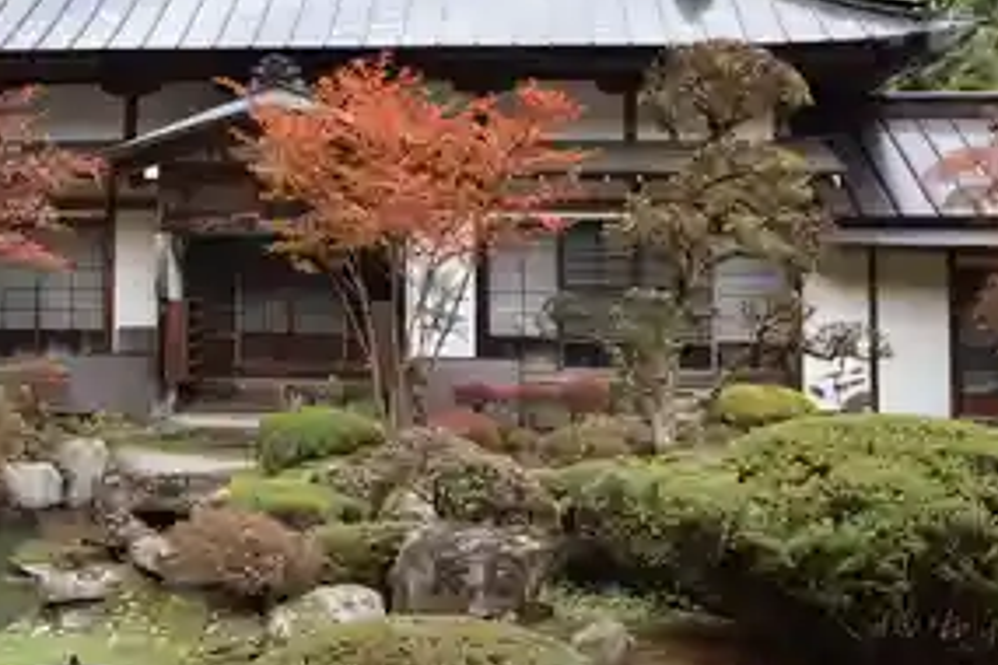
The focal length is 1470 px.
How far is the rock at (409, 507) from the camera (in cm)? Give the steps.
Endpoints: (383, 501), (439, 518)
True span: about 38.4 cm
Apparent span = sqrt((439 - 383)^2 + (518 - 501)^2) = 59 px
Depth = focal length * true span / apparent span = 1470 * 38.4 / 59 = 956.7 cm
